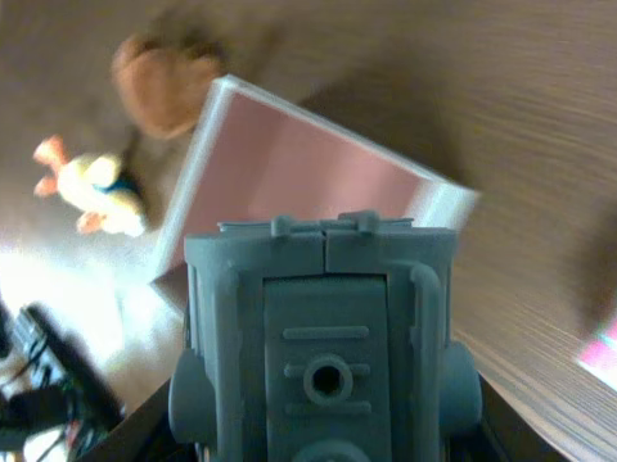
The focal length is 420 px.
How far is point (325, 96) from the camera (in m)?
0.380
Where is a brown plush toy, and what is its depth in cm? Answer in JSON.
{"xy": [162, 76], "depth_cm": 41.3}
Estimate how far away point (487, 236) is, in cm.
30.2
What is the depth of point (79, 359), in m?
0.612
